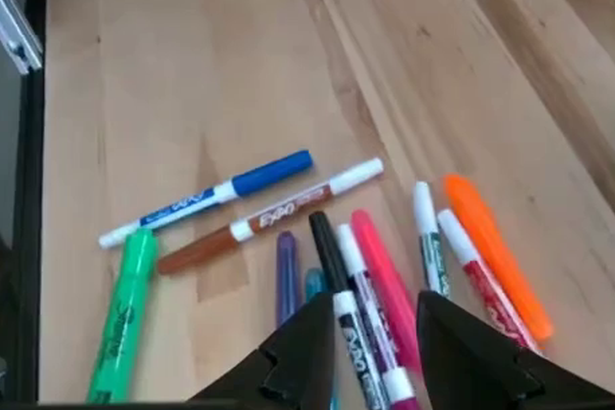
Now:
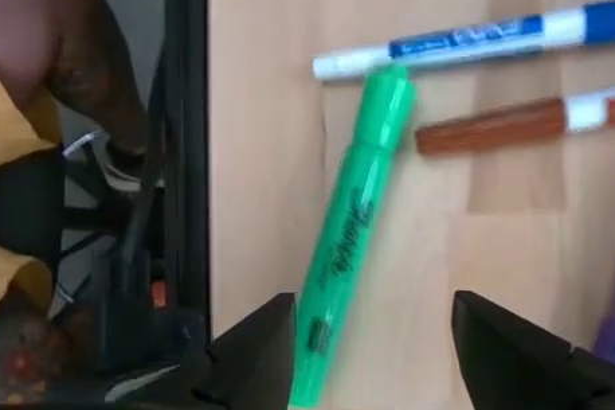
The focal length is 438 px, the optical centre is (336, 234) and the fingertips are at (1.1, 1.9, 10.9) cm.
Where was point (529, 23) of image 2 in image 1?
[208, 192]
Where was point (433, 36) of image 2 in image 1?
[162, 210]
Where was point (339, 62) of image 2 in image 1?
[114, 236]
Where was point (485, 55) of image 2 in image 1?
[190, 213]
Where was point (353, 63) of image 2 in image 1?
[122, 234]
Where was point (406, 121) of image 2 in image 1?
[152, 258]
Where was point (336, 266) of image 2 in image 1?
[111, 353]
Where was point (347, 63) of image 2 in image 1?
[118, 235]
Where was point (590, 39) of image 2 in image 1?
[239, 193]
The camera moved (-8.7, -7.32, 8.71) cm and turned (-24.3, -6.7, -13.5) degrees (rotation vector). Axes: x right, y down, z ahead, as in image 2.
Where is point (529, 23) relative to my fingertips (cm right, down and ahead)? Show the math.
In image 1: (208, 192)
Lens distortion: small
Without the rotation = (208, 192) rotated by (24.3, 6.7, 13.5) degrees = (285, -39)
Disparity in x = 285 - 529 = -244 px
Pixels from centre = 285 - 336 = -51 px
Depth = (focal length · move right - pixels from centre · move ahead) / disparity = (438 · (-8.7) - (-51) · 8.71) / (-244) = (-3810.6 - (-444.21)) / (-244) = -3366.39 / (-244) = 13.8 cm
Right of the camera = (x - centre x) · depth / focal length = (529 - 336) · 13.8 / 438 = 6.1 cm
Down from the camera = (y - centre y) · depth / focal length = (23 - 234) · 13.8 / 438 = -6.6 cm
From the fingertips = (right, down, depth) - fingertips = (6.1, -6.6, 13.8) - (1.1, 1.9, 10.9) = (5.0, -8.5, 2.9) cm
If I closed now, would that point be between the fingertips? no
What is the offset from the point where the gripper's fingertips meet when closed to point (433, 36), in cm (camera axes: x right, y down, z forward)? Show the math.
In image 1: (162, 210)
Lens distortion: small
Without the rotation = (162, 210) rotated by (24.3, 6.7, 13.5) degrees = (234, -27)
Disparity in x = 234 - 433 = -199 px
Pixels from centre = 234 - 336 = -102 px
Depth = (focal length · move right - pixels from centre · move ahead) / disparity = (438 · (-8.7) - (-102) · 8.71) / (-199) = (-3810.6 - (-888.42)) / (-199) = -2922.18 / (-199) = 14.7 cm
Right of the camera = (x - centre x) · depth / focal length = (433 - 336) · 14.7 / 438 = 3.3 cm
Down from the camera = (y - centre y) · depth / focal length = (36 - 234) · 14.7 / 438 = -6.6 cm
From the fingertips = (right, down, depth) - fingertips = (3.3, -6.6, 14.7) - (1.1, 1.9, 10.9) = (2.2, -8.5, 3.8) cm
If I closed now, would that point be between the fingertips? no
